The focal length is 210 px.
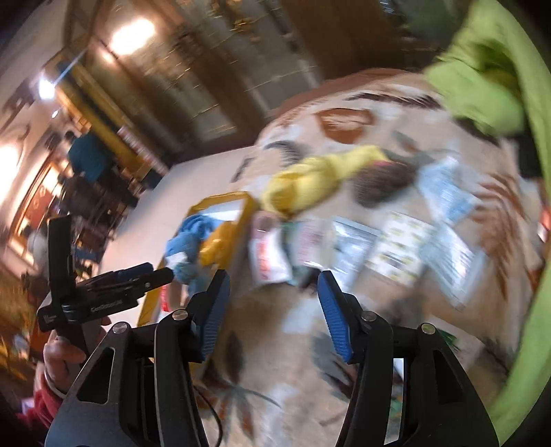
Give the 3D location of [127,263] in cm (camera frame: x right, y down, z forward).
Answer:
(-136.7, 36.5, 163.2)

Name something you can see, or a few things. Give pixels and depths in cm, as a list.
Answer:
- tray (246, 210): 31.2 cm

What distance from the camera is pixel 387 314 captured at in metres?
0.18

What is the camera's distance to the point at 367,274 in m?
0.21

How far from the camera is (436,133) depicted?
246 mm

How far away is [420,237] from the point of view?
17.8 centimetres

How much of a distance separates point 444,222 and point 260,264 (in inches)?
9.08

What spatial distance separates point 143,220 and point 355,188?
230.5 cm

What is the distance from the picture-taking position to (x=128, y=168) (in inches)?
88.53

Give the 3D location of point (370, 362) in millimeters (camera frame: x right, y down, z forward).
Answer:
(31, 44, 52)

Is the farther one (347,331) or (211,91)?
(211,91)

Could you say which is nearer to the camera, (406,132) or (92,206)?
(406,132)

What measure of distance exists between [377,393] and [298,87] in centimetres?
121.6

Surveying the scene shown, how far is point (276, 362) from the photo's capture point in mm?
205

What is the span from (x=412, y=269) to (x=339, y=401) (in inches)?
5.97

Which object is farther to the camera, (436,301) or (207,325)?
(436,301)

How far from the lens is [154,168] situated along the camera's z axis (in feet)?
7.64

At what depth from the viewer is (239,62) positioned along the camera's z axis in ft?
3.05
